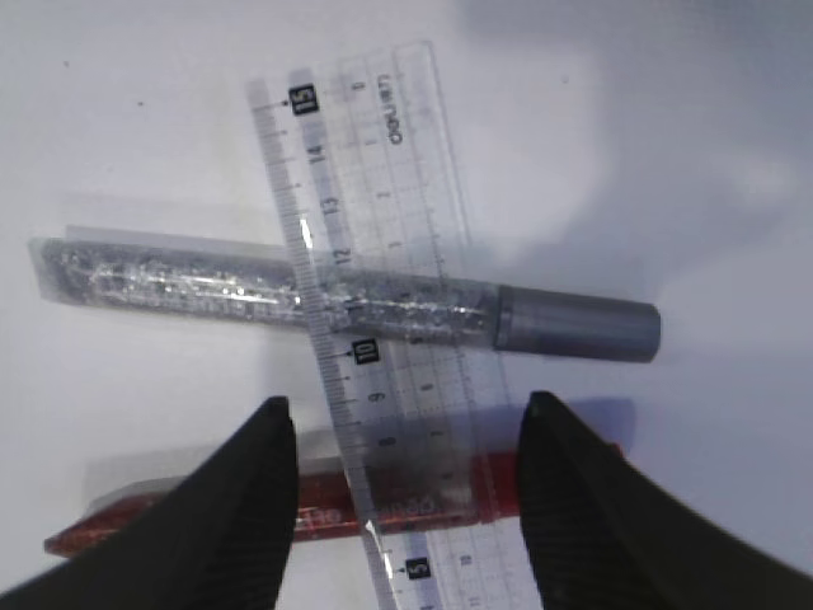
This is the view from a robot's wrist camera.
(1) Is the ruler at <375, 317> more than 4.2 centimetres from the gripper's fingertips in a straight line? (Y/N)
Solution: N
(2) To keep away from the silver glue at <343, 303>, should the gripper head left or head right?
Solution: right
